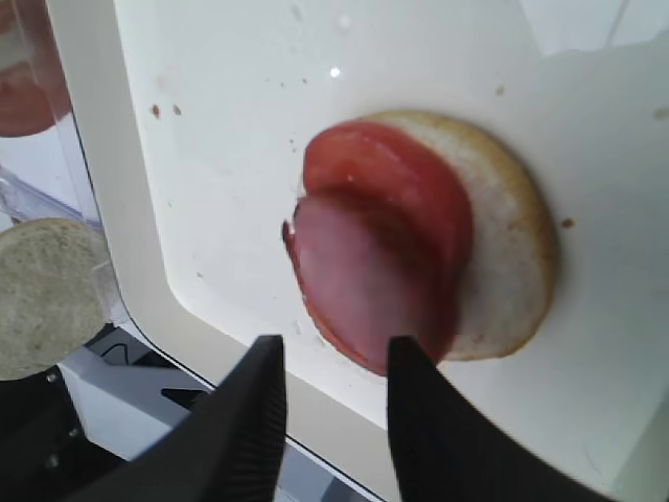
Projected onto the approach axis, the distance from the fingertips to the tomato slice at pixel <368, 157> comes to 3 cm.
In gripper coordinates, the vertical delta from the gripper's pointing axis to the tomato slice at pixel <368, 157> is 4 cm up.
